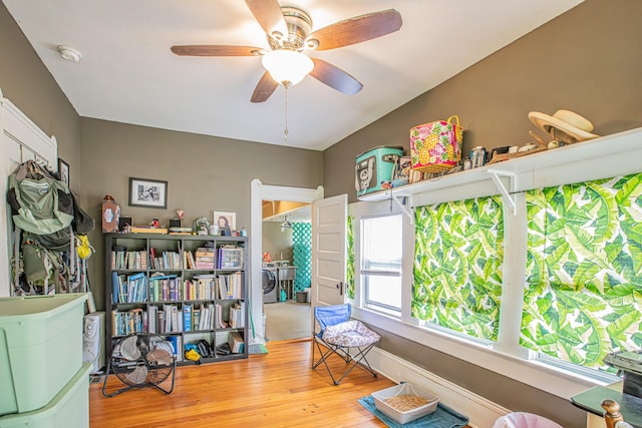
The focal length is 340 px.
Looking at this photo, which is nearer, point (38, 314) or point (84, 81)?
point (38, 314)

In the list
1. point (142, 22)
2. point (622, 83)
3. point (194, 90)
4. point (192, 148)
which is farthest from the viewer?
point (192, 148)

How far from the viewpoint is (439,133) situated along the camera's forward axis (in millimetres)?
2480

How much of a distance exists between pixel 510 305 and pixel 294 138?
3.12m

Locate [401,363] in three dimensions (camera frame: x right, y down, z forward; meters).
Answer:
(0.76, 1.40, 3.17)

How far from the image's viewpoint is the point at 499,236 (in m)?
2.33

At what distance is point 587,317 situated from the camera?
1.84 metres

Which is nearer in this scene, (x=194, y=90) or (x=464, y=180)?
(x=464, y=180)

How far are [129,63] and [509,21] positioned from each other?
2.62 meters

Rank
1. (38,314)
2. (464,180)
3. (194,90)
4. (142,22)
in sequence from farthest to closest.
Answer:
1. (194,90)
2. (464,180)
3. (142,22)
4. (38,314)

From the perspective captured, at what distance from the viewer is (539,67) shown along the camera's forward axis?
2109 millimetres

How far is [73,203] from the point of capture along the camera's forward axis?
229cm

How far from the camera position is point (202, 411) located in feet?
8.97

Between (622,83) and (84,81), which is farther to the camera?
(84,81)

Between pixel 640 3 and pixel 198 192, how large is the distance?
4.07 meters

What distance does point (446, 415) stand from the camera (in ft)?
8.45

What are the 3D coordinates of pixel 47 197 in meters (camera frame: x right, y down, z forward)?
(-1.66, -0.10, 2.05)

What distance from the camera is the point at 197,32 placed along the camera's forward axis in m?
2.18

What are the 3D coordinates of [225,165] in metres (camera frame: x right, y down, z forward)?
(-1.24, -0.62, 4.37)

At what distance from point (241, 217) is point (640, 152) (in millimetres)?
3805

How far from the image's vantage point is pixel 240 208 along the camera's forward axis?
441cm

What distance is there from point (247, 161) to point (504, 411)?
12.2 feet

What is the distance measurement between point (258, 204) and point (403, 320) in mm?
2372
